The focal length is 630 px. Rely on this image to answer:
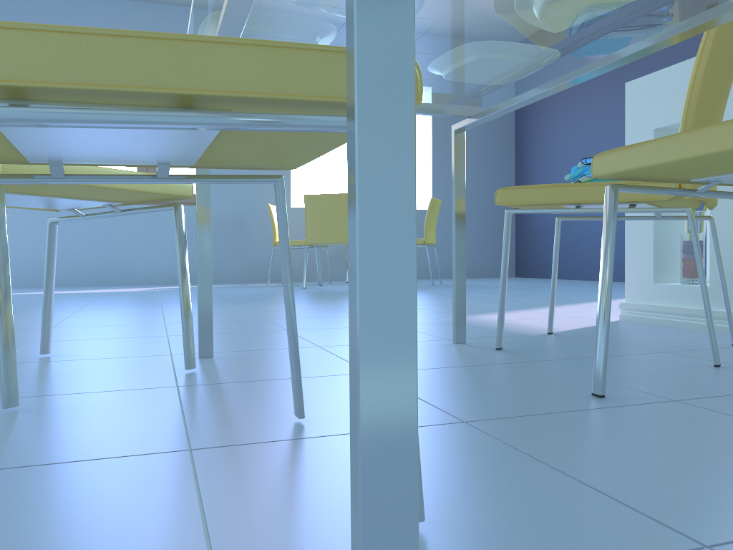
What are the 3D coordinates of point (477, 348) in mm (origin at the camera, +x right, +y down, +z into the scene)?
(268, 176, 1526)

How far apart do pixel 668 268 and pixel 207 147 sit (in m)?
1.81

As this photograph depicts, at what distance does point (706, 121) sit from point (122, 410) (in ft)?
4.03

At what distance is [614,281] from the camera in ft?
17.7

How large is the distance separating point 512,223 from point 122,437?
21.0 feet

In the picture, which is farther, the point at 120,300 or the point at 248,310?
the point at 120,300

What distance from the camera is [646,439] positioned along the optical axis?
76cm

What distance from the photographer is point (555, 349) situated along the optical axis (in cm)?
150

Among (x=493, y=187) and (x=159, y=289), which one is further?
(x=493, y=187)

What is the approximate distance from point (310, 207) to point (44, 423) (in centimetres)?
393

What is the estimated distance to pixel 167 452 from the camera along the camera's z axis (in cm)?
72

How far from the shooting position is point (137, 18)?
5.59 metres

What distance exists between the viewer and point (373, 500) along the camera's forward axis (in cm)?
31

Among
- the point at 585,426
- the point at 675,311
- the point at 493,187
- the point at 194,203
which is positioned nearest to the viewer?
the point at 585,426

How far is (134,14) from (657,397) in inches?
228

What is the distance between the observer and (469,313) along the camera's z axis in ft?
8.16

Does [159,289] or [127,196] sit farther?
[159,289]

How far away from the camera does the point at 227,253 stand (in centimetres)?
588

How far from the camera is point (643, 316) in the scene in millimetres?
2057

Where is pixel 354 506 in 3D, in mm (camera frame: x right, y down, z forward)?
(-6, 116, 318)

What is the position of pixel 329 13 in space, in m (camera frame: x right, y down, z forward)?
(-0.05, -0.38, 0.93)

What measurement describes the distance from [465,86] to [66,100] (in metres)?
1.02

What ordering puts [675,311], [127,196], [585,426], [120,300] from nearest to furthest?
[585,426] < [127,196] < [675,311] < [120,300]
